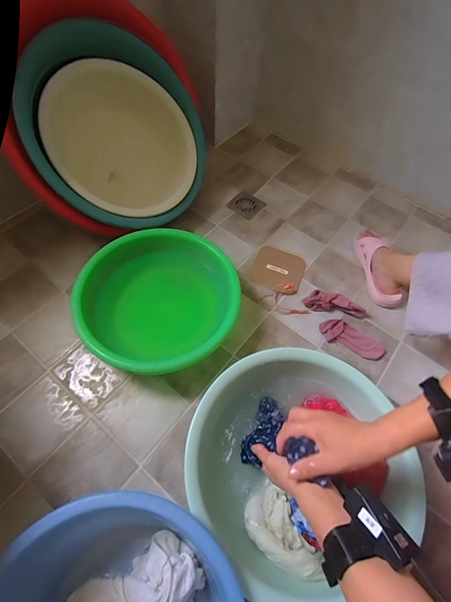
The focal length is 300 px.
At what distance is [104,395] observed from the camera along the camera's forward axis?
0.677m

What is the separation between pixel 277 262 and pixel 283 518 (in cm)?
60.0

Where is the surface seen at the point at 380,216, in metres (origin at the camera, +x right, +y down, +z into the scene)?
(0.503, -0.272, 0.978)

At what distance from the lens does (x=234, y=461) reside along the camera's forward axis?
57.0 centimetres

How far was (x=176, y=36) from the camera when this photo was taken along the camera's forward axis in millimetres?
933

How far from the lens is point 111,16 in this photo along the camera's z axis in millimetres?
709

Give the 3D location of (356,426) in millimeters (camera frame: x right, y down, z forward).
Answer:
(165, 158, 379)

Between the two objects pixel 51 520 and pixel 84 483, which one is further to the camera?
pixel 84 483

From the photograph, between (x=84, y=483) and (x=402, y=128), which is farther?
(x=402, y=128)

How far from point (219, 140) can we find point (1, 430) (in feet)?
3.762

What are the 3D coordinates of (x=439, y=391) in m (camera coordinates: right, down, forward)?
(0.245, 0.103, 0.346)

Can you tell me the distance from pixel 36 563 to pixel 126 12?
118.2 cm

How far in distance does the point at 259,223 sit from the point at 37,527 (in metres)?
0.849

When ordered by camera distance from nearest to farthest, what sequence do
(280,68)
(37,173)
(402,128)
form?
1. (37,173)
2. (402,128)
3. (280,68)

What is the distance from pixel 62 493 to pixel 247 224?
80.5 centimetres

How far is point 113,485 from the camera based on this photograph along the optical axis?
0.586 meters

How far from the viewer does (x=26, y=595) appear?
52.2 centimetres

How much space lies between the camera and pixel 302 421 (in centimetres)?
41.8

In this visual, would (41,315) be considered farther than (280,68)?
No

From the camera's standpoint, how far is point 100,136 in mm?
817

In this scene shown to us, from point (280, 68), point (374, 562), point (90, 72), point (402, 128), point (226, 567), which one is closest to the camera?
point (374, 562)

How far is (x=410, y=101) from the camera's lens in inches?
32.95

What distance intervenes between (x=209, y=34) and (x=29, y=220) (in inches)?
31.21
